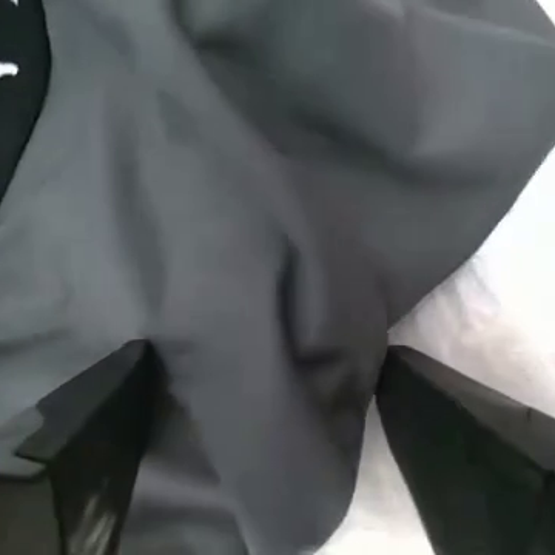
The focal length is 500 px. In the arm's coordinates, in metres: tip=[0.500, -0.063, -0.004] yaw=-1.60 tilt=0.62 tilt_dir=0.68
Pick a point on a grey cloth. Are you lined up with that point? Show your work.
Grey cloth: pixel (287, 148)
Spot straight below the gripper: (264, 364)
Gap right in the picture ≈ 0.010 m
Gap up in the picture ≈ 0.043 m
Picture right, in the arm's axes = (cos(yaw), sin(yaw)) = (cos(-1.60), sin(-1.60)) = (-0.029, -1.000)
Picture up, in the arm's axes = (-sin(yaw), cos(yaw)) = (1.000, -0.029)
Move = gap right · picture right + gap up · picture up = 0.010 · (-0.029, -1.000) + 0.043 · (1.000, -0.029) = (0.043, -0.011) m
Goal = tip + move = (0.500, -0.063) + (0.043, -0.011) = (0.543, -0.074) m
Distance to move = √(0.043² + (-0.011)²) = 0.044 m
Lined up (within 0.02 m)? 0.044 ≥ 0.02, so no
